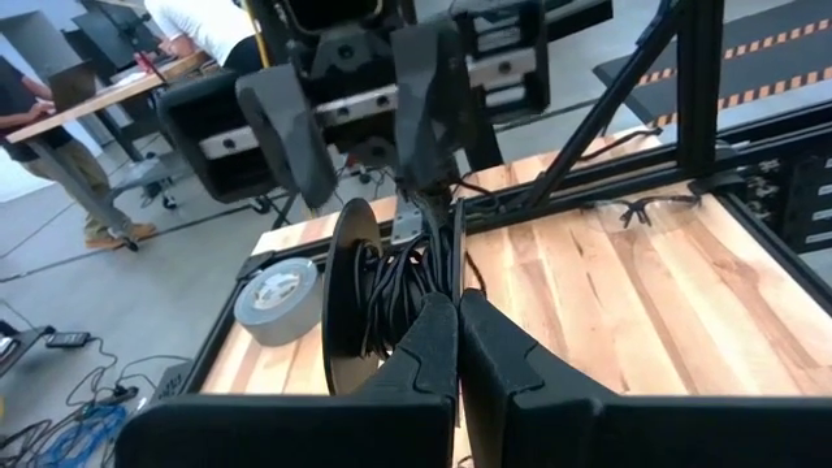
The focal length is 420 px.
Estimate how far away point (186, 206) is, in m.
3.344
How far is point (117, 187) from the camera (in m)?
2.991
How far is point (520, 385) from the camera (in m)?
0.061
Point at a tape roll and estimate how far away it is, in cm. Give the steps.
Position in the image: (278, 304)
Edge pixels: (249, 332), (317, 272)
Span in the image = √((317 - 249)² + (332 - 272)²) = 91 px
Physical span ≈ 12.5 cm
Distance = focal length × physical span / span in the image = 420 × 12.5 / 91 = 57.7 cm
